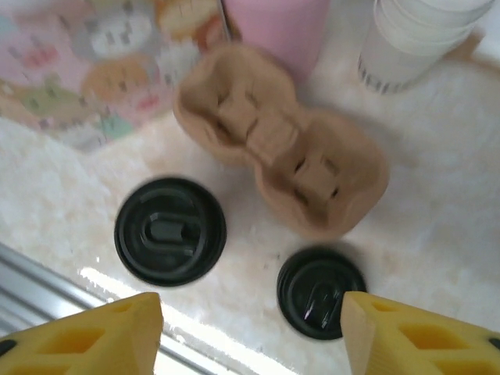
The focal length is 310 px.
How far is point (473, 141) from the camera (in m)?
0.35
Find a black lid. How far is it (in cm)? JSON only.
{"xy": [170, 223], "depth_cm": 23.2}
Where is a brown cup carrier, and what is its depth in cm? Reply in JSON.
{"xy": [322, 173], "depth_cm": 30.9}
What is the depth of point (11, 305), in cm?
35.2
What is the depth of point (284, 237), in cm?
34.6
